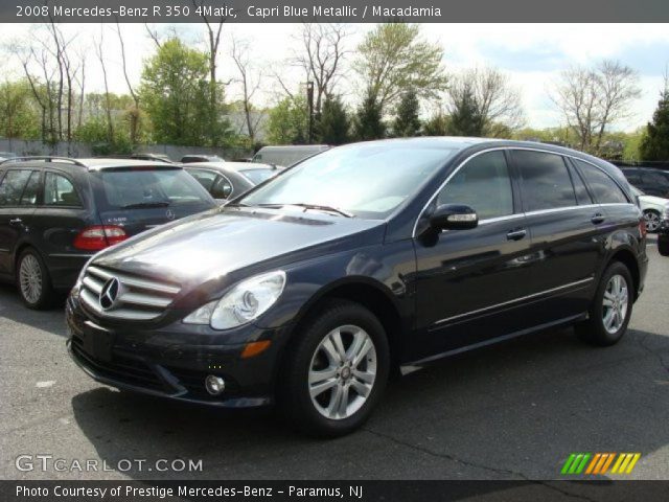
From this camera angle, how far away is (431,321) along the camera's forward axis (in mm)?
4254

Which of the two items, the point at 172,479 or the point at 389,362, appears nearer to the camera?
the point at 172,479

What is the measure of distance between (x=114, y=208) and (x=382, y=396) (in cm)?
356

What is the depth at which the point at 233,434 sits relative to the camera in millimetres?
3850

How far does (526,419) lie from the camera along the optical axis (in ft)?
13.8

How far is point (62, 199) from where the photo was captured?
6.81 meters

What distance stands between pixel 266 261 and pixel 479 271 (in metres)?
1.58

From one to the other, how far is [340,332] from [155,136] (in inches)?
1933

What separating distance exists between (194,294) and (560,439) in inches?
86.3

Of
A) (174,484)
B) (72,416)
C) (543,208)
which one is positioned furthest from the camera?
(543,208)

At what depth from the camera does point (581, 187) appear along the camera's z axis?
5.78 metres

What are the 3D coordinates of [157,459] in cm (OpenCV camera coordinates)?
(-89, 105, 350)

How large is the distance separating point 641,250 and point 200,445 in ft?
14.6

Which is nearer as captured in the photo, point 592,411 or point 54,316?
point 592,411

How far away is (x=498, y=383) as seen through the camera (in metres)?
4.91

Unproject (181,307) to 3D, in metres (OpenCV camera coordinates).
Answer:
(-0.77, 0.29, 3.48)

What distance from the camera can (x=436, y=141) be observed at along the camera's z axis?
5074 mm

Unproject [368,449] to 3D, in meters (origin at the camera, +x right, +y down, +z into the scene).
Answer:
(0.18, 1.06, 3.70)

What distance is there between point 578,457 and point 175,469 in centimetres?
210

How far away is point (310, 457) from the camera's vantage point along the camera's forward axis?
356cm

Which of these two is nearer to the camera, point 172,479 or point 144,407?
point 172,479

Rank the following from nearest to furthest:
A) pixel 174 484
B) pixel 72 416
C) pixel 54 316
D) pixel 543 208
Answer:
pixel 174 484 → pixel 72 416 → pixel 543 208 → pixel 54 316

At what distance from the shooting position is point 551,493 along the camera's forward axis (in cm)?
330
